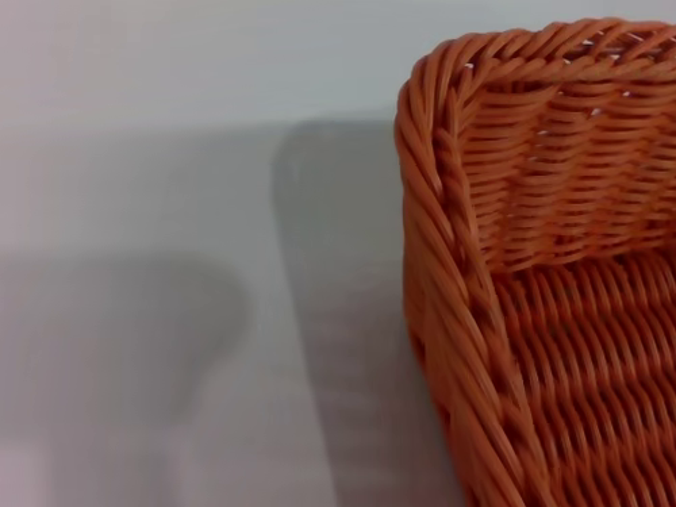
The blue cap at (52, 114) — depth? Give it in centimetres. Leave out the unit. blue cap not found
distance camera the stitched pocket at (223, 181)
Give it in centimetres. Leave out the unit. stitched pocket not found
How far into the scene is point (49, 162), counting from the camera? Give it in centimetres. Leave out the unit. 26.2
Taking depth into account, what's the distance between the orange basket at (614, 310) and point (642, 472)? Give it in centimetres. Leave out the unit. 5.6
